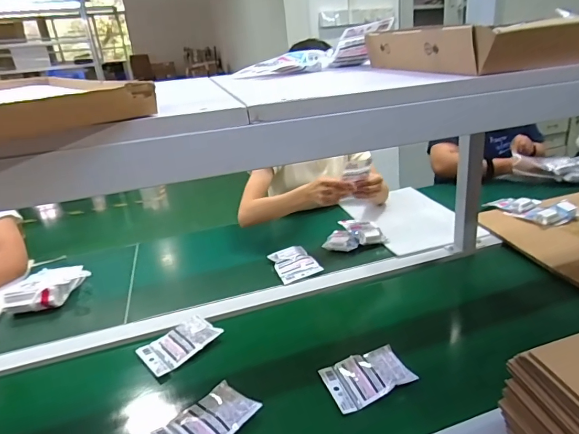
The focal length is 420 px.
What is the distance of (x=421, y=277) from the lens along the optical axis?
37.68 inches

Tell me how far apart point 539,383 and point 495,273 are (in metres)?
0.553

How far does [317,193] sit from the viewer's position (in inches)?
39.64

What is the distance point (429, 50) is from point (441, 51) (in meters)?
0.023

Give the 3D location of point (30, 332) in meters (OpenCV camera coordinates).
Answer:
(-0.520, 0.233, 0.904)

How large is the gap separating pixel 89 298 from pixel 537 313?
3.208 ft

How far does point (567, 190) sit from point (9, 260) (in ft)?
5.453

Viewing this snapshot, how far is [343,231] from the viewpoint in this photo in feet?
3.771

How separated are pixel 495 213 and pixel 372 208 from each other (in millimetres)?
351

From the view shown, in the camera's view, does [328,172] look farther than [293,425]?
Yes

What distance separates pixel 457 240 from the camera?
3.256ft

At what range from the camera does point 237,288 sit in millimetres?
1005

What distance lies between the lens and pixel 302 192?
1.033 metres

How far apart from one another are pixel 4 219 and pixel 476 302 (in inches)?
46.77

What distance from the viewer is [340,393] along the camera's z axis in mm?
651

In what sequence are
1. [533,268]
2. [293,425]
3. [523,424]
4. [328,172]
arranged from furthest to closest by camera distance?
1. [328,172]
2. [533,268]
3. [293,425]
4. [523,424]

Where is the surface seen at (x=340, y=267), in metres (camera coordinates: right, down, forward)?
(0.127, 0.123, 1.015)

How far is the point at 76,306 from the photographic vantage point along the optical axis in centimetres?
98.6

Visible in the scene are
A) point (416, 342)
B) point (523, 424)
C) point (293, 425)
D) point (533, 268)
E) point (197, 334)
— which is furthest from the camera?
point (416, 342)

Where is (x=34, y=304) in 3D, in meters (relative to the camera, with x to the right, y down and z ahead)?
(-0.533, 0.184, 0.940)

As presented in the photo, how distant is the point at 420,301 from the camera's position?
98.8 centimetres

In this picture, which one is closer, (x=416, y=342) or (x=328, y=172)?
(x=416, y=342)

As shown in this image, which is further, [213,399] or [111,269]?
[111,269]
